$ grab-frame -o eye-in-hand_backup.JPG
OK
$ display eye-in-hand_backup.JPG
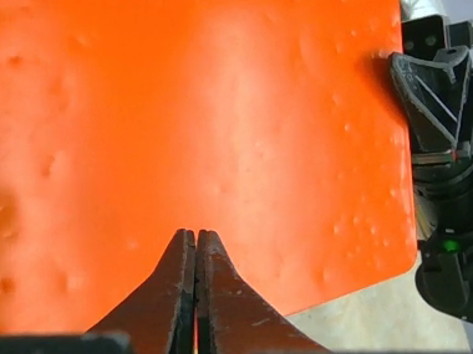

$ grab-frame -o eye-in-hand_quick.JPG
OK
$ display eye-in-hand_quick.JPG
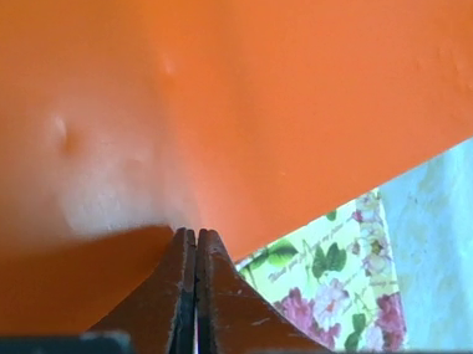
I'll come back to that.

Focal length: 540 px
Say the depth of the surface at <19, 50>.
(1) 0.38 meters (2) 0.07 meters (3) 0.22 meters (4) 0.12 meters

4

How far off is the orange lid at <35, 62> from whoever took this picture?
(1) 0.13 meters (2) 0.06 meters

1

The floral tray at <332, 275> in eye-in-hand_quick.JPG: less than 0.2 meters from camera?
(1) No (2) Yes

1

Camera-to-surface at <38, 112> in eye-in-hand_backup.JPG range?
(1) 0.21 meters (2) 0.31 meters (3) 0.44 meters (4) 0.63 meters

1

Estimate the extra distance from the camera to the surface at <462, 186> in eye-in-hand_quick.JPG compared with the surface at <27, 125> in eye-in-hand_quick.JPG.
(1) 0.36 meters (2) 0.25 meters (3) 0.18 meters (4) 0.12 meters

1

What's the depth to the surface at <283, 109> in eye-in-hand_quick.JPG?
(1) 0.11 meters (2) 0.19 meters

2

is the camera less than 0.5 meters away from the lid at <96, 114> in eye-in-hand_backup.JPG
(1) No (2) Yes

2

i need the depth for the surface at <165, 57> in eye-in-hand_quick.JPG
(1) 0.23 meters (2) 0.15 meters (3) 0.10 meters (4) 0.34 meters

2

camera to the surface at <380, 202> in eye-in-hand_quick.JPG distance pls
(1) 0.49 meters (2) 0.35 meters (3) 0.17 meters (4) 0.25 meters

2

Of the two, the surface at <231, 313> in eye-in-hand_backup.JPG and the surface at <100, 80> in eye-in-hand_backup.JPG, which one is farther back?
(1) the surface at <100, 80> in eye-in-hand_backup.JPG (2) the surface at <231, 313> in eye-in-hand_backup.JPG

1

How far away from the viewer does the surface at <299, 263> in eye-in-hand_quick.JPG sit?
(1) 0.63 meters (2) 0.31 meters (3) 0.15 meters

2

